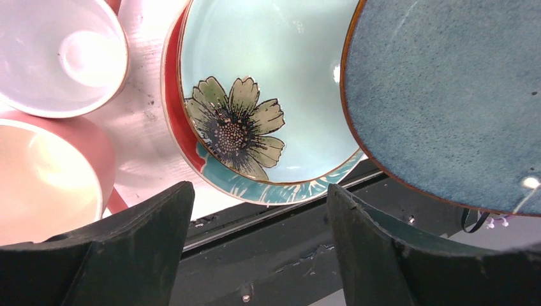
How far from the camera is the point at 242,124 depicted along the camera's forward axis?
0.794 feet

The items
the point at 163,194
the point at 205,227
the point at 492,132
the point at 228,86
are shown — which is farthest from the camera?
the point at 205,227

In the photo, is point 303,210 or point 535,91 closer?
point 535,91

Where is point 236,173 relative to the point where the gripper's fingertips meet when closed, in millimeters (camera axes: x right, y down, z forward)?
(-23, -3, 90)

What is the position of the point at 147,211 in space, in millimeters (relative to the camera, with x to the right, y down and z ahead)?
(-43, 20, 98)

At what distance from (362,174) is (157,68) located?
0.825 ft

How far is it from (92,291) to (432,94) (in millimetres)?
168

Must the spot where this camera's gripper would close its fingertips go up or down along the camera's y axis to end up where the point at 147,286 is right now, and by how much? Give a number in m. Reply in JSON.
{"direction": "down", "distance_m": 0.028}

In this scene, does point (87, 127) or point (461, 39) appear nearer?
point (461, 39)

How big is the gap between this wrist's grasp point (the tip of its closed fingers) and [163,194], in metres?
0.050

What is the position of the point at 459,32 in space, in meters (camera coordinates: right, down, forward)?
(0.087, -0.057, 0.124)

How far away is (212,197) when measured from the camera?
0.898ft

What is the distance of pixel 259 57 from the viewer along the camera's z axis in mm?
235

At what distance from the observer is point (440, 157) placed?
17.5 centimetres

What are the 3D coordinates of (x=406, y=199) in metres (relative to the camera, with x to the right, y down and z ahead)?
(0.182, 0.057, 0.365)

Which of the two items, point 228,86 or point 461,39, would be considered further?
point 228,86

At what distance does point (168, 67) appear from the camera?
0.203 m

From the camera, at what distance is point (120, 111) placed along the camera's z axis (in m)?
0.227

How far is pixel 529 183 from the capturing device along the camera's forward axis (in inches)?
6.74

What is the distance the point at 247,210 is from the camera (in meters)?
0.295

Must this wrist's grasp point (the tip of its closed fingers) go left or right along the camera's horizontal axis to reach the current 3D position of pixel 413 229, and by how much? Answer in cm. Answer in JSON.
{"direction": "right", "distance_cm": 5.0}

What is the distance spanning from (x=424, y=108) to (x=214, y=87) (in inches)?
5.98

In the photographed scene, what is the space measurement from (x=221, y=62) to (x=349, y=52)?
119 millimetres

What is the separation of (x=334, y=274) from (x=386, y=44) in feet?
0.991

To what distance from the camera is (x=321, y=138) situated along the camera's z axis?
0.271 meters

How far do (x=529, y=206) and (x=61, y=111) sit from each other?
0.929ft

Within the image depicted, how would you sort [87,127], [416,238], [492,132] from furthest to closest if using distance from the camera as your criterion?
[87,127] > [492,132] > [416,238]
